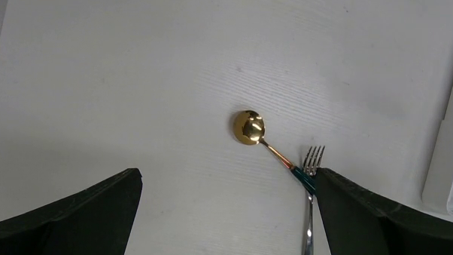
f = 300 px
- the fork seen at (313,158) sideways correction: 4.2 inches right
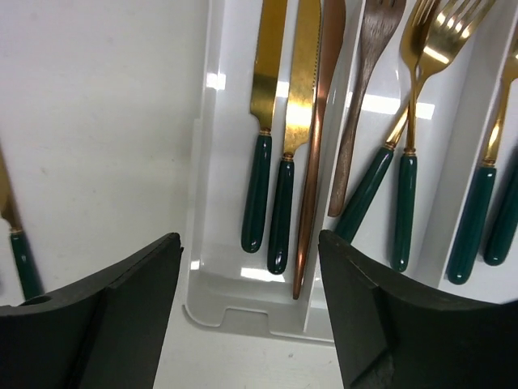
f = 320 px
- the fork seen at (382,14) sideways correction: 3.1 inches right
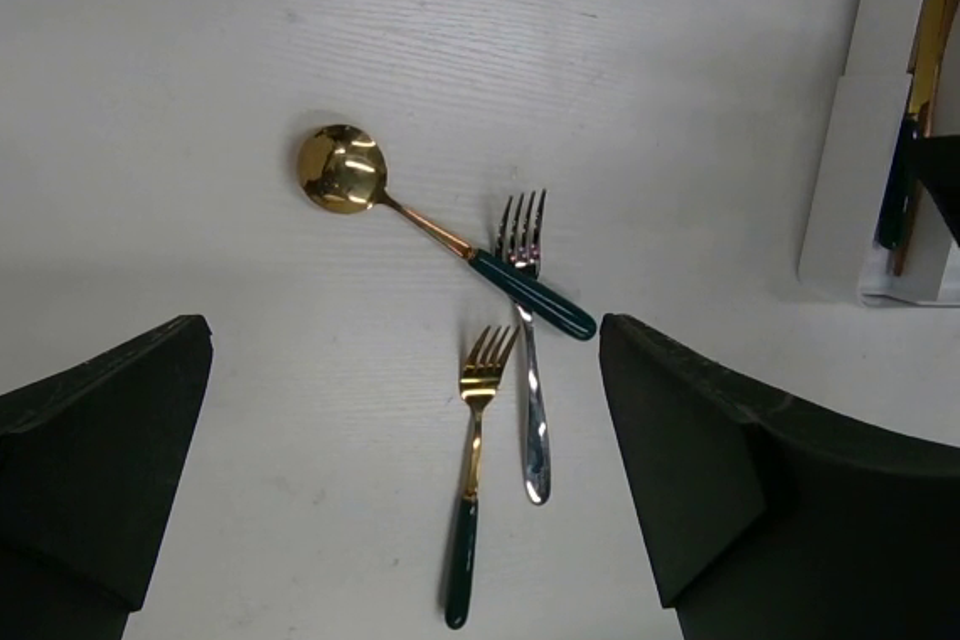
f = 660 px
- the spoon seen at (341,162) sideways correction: 1.2 inches left
